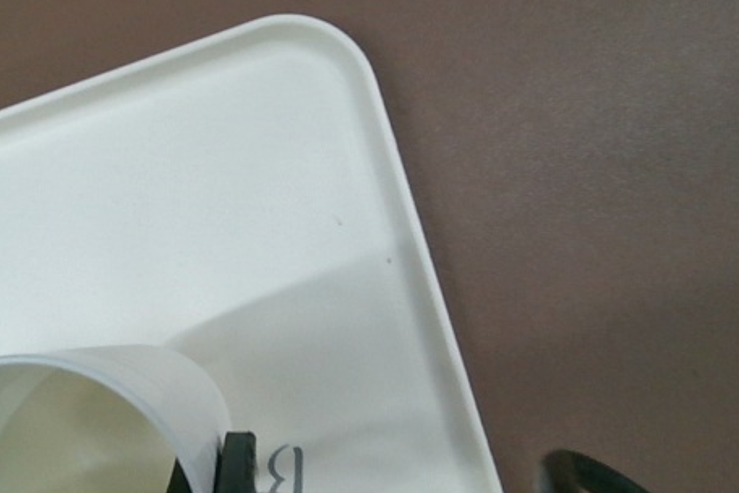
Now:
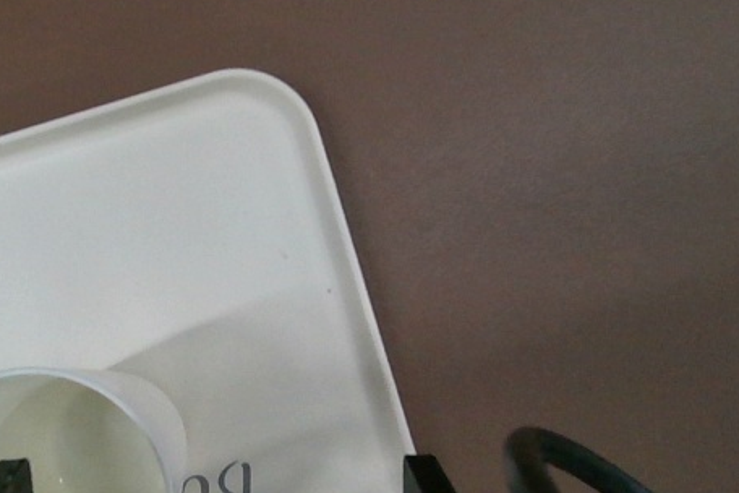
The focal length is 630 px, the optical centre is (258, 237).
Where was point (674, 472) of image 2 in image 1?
out of view
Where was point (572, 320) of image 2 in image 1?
[675, 293]
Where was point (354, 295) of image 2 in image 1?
[417, 265]
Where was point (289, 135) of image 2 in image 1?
[344, 87]
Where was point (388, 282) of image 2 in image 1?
[456, 251]
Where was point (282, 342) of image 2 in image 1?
[338, 317]
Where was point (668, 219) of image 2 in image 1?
out of view
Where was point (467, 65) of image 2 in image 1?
[551, 0]
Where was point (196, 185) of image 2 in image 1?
[242, 146]
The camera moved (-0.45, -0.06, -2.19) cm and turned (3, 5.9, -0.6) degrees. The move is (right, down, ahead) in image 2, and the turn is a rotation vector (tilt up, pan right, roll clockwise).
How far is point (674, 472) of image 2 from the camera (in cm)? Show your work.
In image 1: out of view, so can't triangulate
Depth ≈ 23.4 cm
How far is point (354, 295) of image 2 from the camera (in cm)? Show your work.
In image 1: (417, 265)
Lens distortion: small
Corrected for the turn = (417, 265) rotated by (-3, -5.9, 0.6) degrees = (349, 299)
Parallax in x = 349 - 354 = -5 px, too small to triangulate
Depth ≈ 24.4 cm
